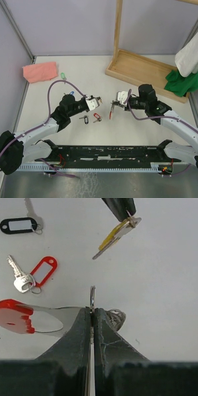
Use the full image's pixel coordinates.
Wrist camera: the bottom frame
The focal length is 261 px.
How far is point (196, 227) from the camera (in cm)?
46.6
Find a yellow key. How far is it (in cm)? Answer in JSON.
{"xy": [112, 235], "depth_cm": 19.7}
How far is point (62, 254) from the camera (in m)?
0.358
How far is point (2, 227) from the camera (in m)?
0.339
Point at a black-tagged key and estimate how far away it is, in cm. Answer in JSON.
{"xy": [21, 224], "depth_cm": 34.7}
